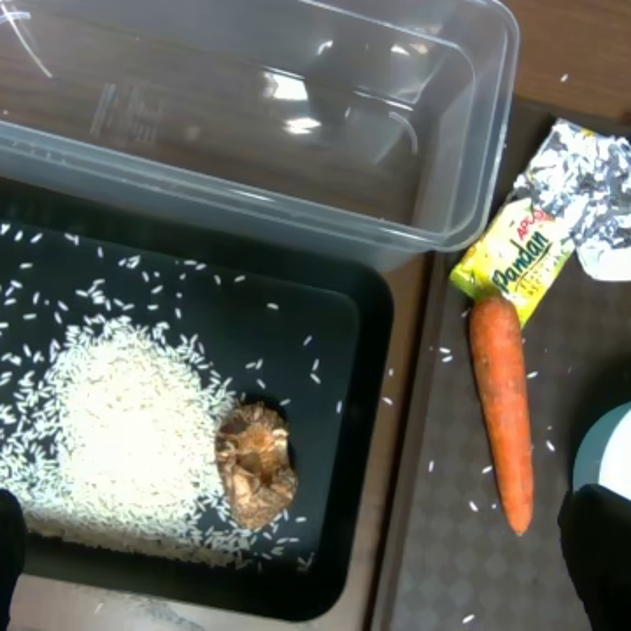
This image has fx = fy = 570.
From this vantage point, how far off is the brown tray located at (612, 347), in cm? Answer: Looks like 35.5 cm.
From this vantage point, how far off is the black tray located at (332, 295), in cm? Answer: Looks like 34.3 cm.
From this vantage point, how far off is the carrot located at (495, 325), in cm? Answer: Looks like 32.2 cm.
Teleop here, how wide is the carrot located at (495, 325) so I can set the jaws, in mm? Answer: Roughly 23 mm.
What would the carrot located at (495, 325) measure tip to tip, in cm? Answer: I make the carrot located at (495, 325) about 13.5 cm.
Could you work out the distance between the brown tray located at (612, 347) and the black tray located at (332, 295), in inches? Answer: Roughly 7.1 in in a straight line.
